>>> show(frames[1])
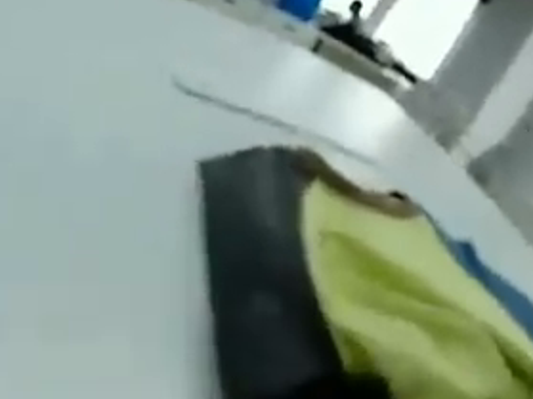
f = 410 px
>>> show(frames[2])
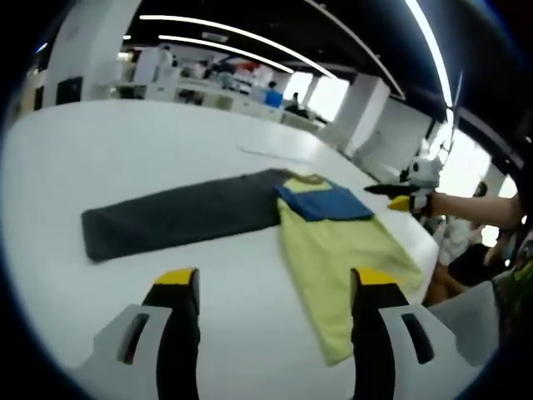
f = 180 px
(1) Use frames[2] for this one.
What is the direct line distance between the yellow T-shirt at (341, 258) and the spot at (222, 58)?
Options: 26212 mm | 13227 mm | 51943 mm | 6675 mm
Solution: 6675 mm
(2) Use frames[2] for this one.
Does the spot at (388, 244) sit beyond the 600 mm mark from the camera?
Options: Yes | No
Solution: No
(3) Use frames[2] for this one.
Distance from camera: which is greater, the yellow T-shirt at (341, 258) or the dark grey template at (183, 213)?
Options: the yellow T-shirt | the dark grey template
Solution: the yellow T-shirt
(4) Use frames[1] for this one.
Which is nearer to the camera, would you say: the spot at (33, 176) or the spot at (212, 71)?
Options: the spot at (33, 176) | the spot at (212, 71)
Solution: the spot at (33, 176)
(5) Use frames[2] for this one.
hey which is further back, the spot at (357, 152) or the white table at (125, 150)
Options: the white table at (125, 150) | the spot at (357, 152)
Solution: the spot at (357, 152)
